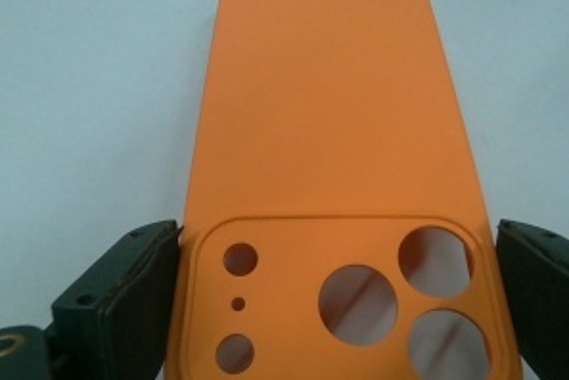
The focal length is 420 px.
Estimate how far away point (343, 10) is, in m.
0.132
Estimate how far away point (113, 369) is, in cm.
6.2
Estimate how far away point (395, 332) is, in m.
0.077
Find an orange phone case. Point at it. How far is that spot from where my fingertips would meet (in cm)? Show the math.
Where the fingertips would meet: pixel (327, 248), depth ≈ 11.4 cm
Orange phone case: pixel (334, 183), depth ≈ 9.3 cm
Forward = object depth - fingertip depth = 9.3 - 11.4 = -2.1 cm
Right of the fingertips ≈ 0.0 cm
Down from the fingertips ≈ -1.6 cm
Distance = √(forward² + right² + down²) = √((-2.1)² + 0.0² + (-1.6)²) = 2.6 cm
